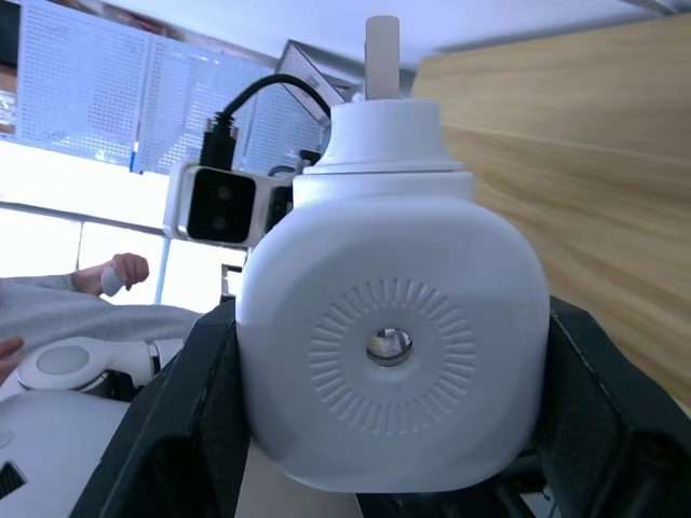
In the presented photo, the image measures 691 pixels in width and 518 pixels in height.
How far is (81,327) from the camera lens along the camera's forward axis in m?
0.793

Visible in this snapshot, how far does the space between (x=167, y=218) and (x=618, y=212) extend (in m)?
0.320

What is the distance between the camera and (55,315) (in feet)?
2.608

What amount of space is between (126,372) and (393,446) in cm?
37.6

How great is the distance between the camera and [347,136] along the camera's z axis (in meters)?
0.080

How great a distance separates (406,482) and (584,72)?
0.414m

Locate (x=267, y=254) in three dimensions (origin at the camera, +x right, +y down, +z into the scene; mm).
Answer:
(-14, -1, 73)

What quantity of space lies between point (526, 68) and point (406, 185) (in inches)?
18.00

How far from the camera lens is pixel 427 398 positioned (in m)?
0.077

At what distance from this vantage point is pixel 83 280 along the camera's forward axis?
0.978m

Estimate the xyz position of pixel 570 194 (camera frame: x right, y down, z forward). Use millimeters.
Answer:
(195, -55, 365)

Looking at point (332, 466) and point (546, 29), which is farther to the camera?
point (546, 29)

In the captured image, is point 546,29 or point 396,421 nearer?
point 396,421

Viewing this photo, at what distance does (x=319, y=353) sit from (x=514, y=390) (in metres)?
0.035

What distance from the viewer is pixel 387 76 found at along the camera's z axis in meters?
0.088

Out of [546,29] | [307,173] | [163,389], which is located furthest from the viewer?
[546,29]

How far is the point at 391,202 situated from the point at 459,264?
1.6 cm

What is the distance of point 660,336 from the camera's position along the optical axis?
27.5 centimetres

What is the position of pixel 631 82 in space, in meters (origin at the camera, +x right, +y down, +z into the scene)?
(0.225, -0.138, 0.329)

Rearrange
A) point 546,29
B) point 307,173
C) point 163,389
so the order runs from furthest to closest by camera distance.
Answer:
point 546,29 > point 307,173 > point 163,389

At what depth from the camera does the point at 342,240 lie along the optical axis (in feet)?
0.231

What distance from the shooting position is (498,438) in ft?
0.253

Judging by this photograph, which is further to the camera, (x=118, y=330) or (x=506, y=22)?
(x=118, y=330)
